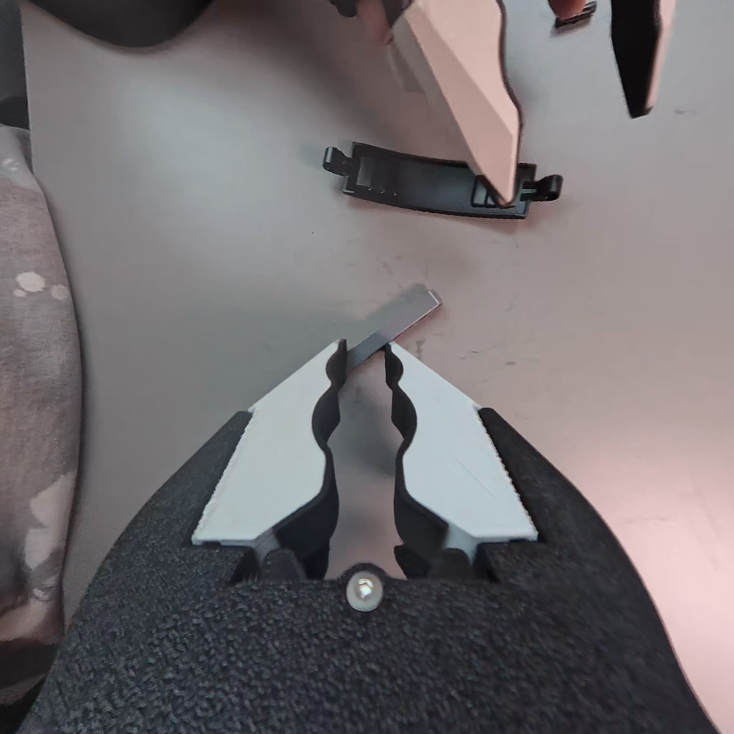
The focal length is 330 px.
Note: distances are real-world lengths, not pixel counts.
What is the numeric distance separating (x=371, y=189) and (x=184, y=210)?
9.6 cm

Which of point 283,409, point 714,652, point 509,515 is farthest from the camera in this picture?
point 714,652

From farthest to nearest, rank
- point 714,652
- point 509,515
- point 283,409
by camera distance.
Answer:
point 714,652 → point 283,409 → point 509,515

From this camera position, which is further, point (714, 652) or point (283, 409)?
point (714, 652)

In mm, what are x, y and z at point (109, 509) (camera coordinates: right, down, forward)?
(-131, 73, 167)

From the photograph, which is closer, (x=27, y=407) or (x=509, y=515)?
(x=509, y=515)

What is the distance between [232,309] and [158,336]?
42mm

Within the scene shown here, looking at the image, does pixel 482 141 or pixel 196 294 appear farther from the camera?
pixel 196 294

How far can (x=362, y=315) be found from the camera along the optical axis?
0.160 m

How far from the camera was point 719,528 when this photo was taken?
0.139 m

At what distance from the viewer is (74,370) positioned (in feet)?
0.543

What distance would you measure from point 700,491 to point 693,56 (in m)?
0.191

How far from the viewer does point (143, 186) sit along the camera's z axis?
0.175 metres

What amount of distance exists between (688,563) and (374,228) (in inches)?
8.01

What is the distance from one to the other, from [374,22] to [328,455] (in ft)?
0.428

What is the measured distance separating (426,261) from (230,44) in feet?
0.494

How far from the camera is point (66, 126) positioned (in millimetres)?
181

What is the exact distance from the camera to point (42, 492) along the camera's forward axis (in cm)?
15.5

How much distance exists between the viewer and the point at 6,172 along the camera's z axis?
17.0cm

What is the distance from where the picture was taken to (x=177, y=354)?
0.168 metres

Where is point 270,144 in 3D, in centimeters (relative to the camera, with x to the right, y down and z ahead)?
(-4.8, -11.1, 16.9)

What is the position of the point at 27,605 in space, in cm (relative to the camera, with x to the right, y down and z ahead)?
(-16.8, 11.8, 16.1)

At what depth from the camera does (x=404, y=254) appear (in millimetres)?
160
